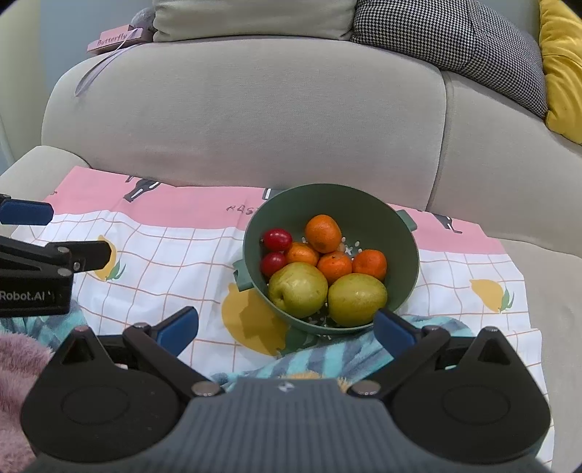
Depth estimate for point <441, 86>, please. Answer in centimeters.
35 cm.
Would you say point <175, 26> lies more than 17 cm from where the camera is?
Yep.
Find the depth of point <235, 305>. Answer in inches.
12 in.
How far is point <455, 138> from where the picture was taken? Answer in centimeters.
37 cm.
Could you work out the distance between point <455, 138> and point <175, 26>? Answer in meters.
0.55 m.
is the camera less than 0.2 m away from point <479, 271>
Nope.
